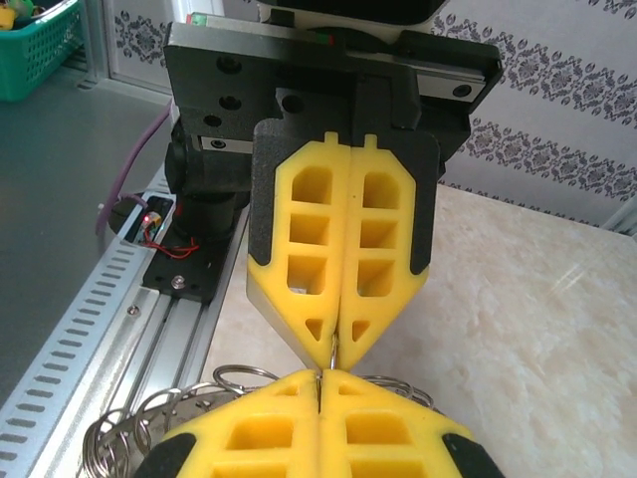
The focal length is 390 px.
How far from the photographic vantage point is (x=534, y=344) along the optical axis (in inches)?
18.52

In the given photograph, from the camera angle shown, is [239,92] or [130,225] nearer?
[239,92]

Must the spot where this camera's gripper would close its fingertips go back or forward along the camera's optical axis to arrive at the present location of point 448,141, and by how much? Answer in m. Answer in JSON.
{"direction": "forward", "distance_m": 0.051}

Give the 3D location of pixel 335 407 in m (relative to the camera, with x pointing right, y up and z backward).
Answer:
(0.003, -0.030, -0.072)

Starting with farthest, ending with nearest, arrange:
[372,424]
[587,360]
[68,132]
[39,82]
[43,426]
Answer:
[39,82] → [68,132] → [587,360] → [43,426] → [372,424]

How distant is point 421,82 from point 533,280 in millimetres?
527

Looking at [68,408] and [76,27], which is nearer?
[68,408]

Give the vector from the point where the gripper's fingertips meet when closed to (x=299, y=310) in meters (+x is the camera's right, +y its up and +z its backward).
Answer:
(-0.006, 0.018, -0.009)

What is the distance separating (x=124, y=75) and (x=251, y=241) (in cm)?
67.6

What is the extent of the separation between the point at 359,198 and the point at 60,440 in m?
0.30

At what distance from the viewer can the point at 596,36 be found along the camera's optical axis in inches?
22.59

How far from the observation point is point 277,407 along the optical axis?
2.85 inches

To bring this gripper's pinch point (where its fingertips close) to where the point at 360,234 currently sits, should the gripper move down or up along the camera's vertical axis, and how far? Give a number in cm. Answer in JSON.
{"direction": "up", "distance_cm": 3.8}

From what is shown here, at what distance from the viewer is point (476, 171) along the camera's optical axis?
0.74m

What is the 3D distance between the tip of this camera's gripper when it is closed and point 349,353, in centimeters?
1.5

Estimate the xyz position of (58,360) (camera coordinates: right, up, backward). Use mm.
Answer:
(-211, -95, -313)

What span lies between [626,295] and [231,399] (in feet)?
2.01

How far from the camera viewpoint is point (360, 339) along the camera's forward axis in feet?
0.35

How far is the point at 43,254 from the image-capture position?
1.234 ft

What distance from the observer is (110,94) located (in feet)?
1.97

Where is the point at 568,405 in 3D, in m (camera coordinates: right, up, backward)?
(0.270, -0.176, -0.418)

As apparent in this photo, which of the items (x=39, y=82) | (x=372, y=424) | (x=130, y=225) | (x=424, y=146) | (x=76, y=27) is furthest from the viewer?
(x=76, y=27)

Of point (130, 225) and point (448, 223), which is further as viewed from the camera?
point (448, 223)

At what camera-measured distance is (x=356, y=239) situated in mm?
104

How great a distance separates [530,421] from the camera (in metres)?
0.39

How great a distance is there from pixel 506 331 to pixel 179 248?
15.50 inches

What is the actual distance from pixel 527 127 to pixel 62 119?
72.7 cm
